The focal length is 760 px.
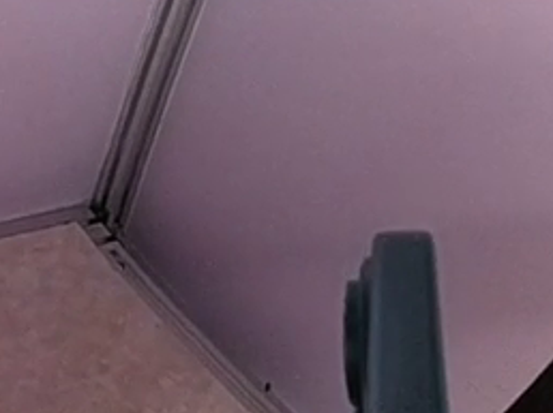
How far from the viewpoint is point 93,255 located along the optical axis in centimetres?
71.6

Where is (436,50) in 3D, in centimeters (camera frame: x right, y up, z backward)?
(11.8, 11.6, -54.6)

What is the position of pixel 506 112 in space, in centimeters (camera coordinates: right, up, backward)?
(16.3, 6.7, -51.9)

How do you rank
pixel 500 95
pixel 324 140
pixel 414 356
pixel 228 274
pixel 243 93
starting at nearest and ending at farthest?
pixel 414 356, pixel 500 95, pixel 324 140, pixel 243 93, pixel 228 274

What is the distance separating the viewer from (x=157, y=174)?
77.6 centimetres

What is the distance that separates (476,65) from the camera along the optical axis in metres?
0.527

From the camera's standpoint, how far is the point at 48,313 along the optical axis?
632mm

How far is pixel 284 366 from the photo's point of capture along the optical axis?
2.328 ft

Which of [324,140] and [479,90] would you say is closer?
[479,90]

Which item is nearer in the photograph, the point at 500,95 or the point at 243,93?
the point at 500,95

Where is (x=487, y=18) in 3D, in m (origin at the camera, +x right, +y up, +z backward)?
(0.149, 0.134, -0.514)

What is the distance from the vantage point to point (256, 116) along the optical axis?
674 mm

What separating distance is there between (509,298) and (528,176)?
3.74 inches

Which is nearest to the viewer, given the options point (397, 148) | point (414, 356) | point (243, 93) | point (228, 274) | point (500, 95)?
point (414, 356)

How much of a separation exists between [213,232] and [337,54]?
22.7cm

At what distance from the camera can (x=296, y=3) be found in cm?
62.2

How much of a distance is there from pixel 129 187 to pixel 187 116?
11.8cm

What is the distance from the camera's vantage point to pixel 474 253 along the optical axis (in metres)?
0.556

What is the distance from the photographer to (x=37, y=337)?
1.993ft

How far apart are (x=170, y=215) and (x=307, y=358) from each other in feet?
0.675

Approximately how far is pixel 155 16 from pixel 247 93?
11.9 centimetres

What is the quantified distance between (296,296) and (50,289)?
22.2cm

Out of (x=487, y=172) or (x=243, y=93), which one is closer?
(x=487, y=172)
